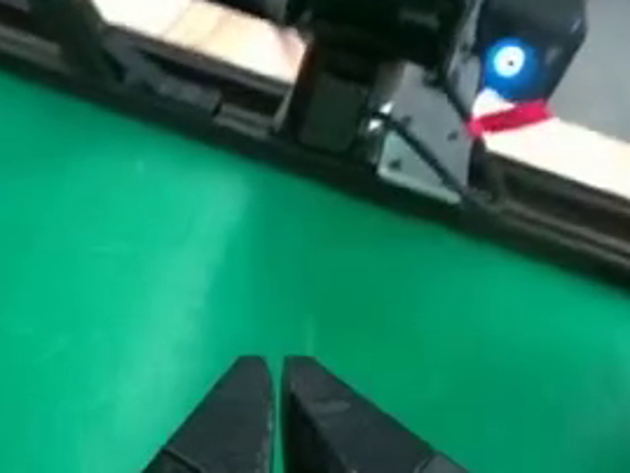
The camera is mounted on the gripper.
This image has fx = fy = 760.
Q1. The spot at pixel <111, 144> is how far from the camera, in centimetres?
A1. 42.8

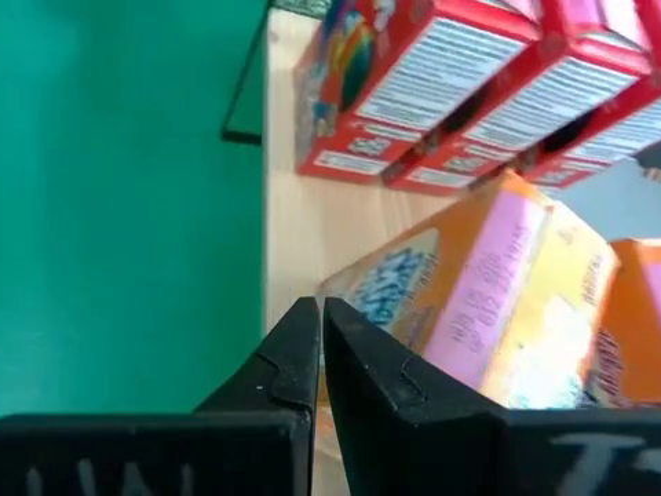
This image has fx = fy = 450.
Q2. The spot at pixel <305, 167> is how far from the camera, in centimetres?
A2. 23.3

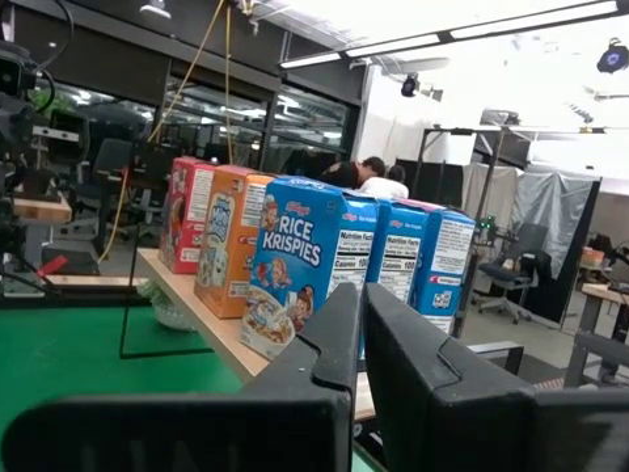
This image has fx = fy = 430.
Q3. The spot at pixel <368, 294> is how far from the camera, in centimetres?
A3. 9.7

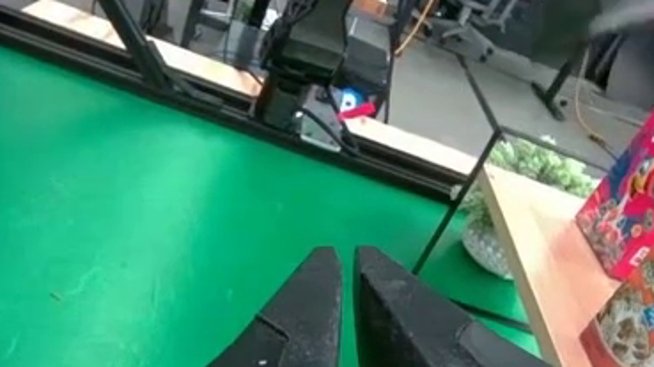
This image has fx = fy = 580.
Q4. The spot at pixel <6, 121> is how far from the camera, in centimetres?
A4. 52.6

